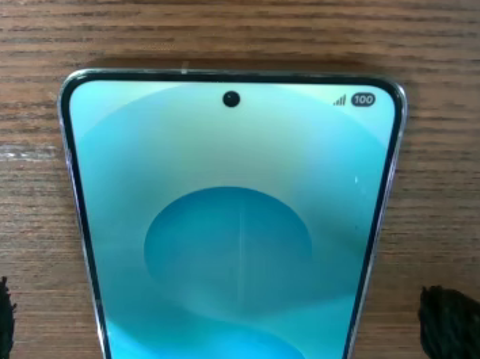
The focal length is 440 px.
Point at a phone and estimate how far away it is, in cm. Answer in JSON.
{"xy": [232, 161], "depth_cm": 9.5}
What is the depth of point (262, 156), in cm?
9.4
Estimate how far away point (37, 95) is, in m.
0.096
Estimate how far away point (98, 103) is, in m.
0.089
